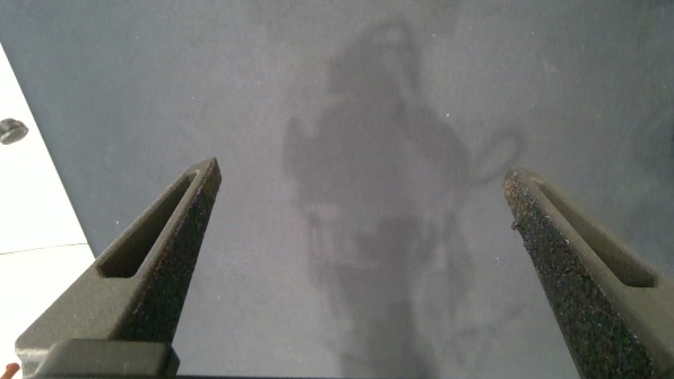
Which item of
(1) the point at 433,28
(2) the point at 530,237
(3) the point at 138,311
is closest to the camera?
(3) the point at 138,311

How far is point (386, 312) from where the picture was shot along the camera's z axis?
12.37 inches

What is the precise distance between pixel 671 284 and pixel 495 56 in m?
0.19

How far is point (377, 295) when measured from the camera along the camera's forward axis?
1.015 ft

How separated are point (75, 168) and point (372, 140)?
23.8 centimetres

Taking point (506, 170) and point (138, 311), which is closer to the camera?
point (138, 311)

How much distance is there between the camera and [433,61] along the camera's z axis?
241 millimetres

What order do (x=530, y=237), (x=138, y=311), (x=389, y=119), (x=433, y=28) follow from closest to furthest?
(x=138, y=311)
(x=530, y=237)
(x=433, y=28)
(x=389, y=119)

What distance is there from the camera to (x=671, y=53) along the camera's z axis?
228mm

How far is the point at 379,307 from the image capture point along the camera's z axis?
0.31 metres

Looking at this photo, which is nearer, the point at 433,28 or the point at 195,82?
the point at 433,28

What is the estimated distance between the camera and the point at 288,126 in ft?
0.87

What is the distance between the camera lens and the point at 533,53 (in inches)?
9.26

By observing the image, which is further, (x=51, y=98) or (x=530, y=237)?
(x=51, y=98)

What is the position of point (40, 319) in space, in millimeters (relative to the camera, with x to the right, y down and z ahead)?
(-54, 24, 66)

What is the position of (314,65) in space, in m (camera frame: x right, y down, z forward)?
(-0.015, -0.085, 0.248)

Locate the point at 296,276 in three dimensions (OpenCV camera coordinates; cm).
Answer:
(-3.4, 7.3, 30.8)

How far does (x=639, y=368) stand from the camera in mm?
68

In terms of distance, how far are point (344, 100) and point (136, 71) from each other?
0.15 m

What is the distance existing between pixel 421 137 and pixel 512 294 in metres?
0.15

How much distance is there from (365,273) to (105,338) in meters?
0.25

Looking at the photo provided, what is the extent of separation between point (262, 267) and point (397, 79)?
7.22 inches

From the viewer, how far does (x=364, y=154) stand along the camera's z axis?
26.8 centimetres
